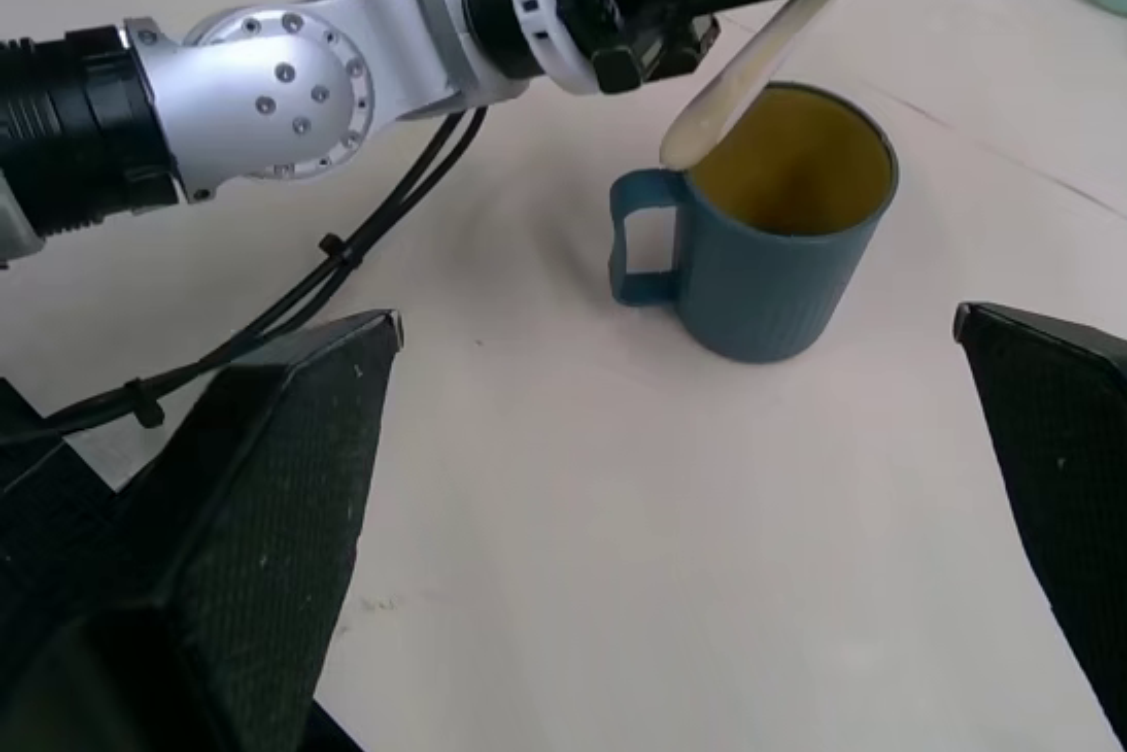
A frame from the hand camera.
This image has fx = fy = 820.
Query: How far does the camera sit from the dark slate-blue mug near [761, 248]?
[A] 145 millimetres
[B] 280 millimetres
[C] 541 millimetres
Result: B
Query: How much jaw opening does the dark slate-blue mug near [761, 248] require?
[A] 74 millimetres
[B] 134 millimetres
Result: A
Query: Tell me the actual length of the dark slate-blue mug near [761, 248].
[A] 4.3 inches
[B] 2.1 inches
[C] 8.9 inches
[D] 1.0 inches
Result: A
